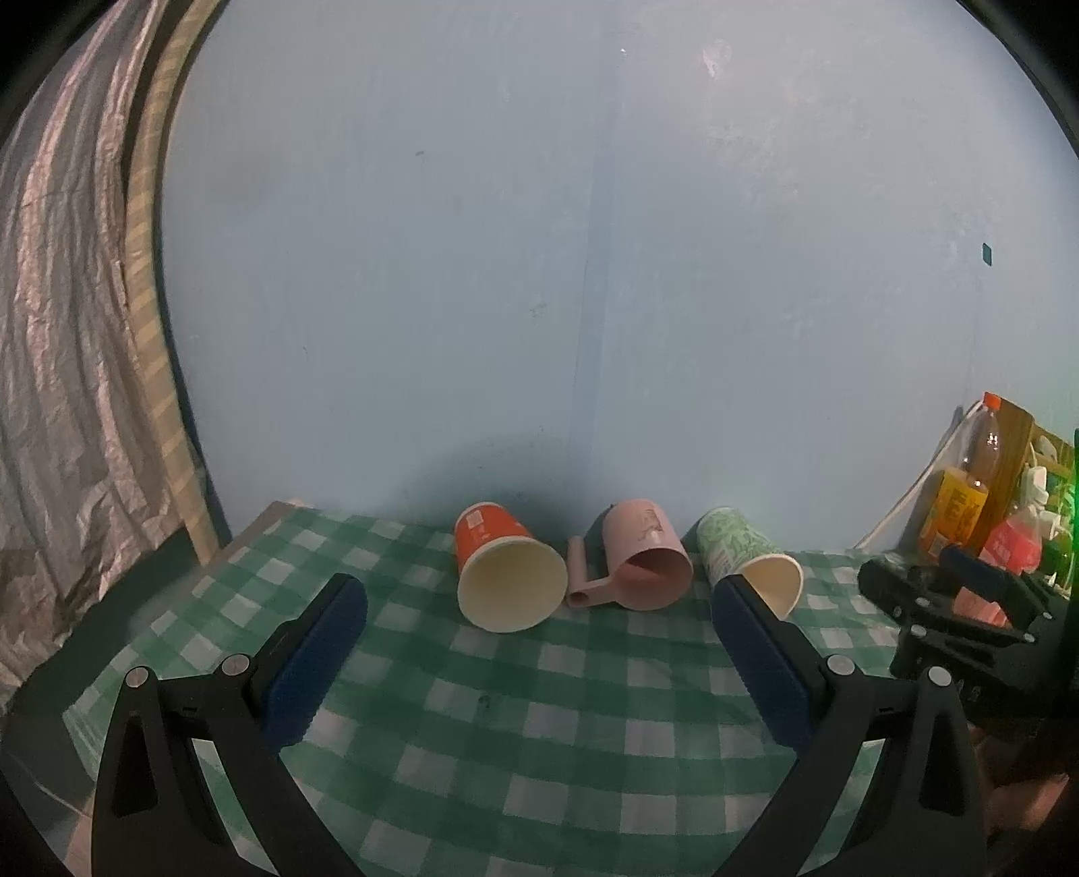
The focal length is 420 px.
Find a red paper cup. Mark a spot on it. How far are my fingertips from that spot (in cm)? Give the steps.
Where the fingertips would meet: pixel (534, 562), depth: about 13.1 cm
Red paper cup: pixel (502, 567), depth: about 31.2 cm
Ahead = object depth - fingertip depth = 31.2 - 13.1 = 18.1 cm
Right of the fingertips: about -2.5 cm
Down from the fingertips: about 5.2 cm
Total distance = sqrt(ahead^2 + right^2 + down^2) = sqrt(18.1^2 + (-2.5)^2 + 5.2^2) = 19.0 cm
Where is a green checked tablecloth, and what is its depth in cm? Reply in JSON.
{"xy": [512, 728], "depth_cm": 23.6}
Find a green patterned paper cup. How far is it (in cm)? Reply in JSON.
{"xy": [748, 560], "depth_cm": 31.0}
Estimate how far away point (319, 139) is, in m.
0.292
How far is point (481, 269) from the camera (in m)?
0.349
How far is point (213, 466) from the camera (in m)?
0.452
